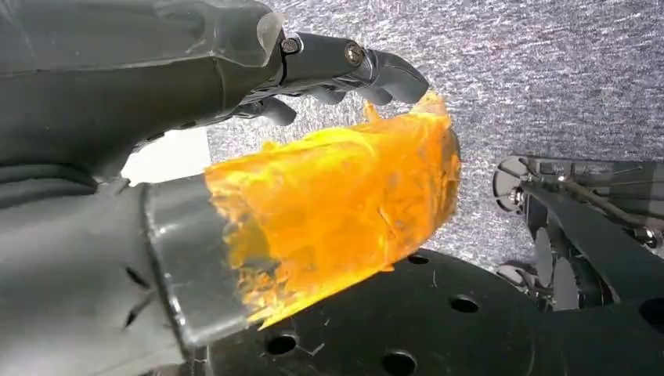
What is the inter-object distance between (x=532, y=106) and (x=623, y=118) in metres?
0.106

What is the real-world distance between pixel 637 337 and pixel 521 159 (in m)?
0.401

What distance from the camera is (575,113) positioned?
0.453 metres

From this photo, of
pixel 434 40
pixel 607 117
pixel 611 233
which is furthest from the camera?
pixel 434 40

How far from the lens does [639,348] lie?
14.0cm

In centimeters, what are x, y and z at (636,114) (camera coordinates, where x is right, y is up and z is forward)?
(37.0, 9.3, 41.0)

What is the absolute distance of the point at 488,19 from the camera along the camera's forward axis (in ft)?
1.645

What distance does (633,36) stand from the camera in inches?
15.63

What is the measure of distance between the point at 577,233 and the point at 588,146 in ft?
0.826

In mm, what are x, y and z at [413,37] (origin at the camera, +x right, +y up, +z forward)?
(133, 271, 592)

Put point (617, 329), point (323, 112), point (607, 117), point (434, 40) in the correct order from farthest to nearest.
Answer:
point (323, 112)
point (434, 40)
point (607, 117)
point (617, 329)

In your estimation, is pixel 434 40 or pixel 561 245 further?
pixel 434 40

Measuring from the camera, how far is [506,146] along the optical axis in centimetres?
52.6

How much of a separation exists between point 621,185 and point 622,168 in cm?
2.1

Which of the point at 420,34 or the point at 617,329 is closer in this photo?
the point at 617,329

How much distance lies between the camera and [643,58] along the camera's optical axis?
15.57 inches

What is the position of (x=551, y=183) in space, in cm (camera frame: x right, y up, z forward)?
(29.7, 0.9, 46.3)

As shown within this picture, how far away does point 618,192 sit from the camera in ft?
1.404

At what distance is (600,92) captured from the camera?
42.9cm

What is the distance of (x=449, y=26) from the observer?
1.785ft

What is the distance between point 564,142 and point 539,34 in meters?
0.154

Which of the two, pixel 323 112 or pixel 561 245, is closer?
pixel 561 245

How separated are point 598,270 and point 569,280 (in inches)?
0.89
